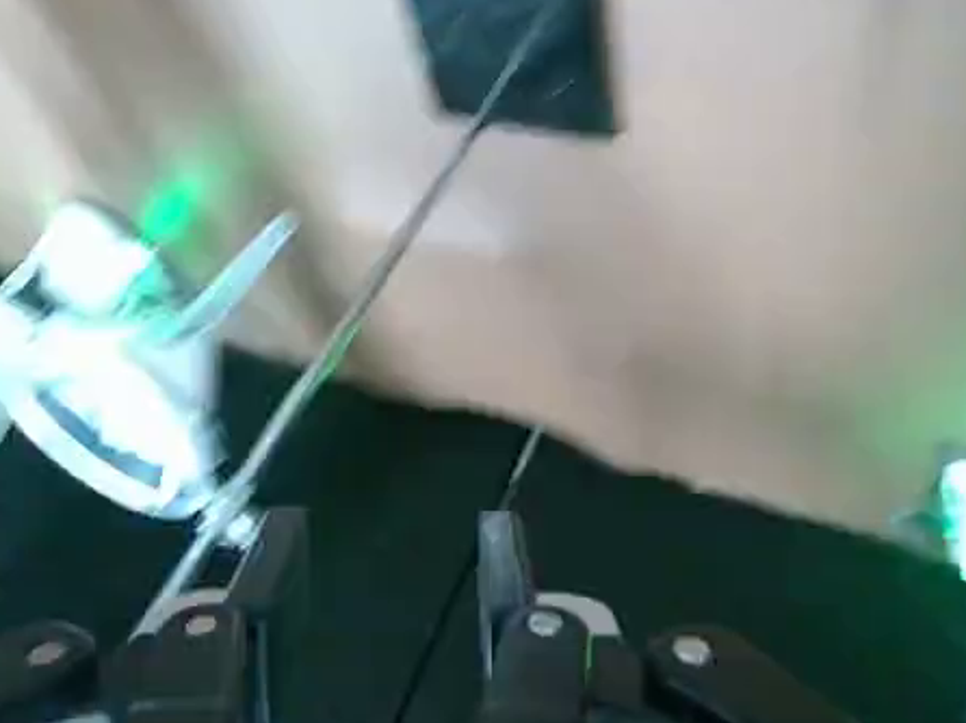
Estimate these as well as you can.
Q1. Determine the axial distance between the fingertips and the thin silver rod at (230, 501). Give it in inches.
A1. Looks like 8.3 in.

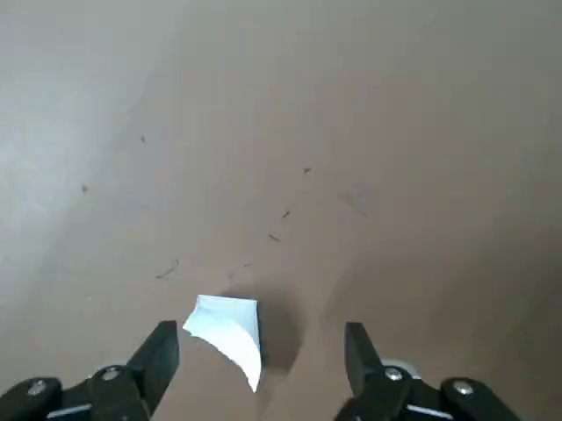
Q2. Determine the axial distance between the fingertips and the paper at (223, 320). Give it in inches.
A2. Looks like 3.2 in.

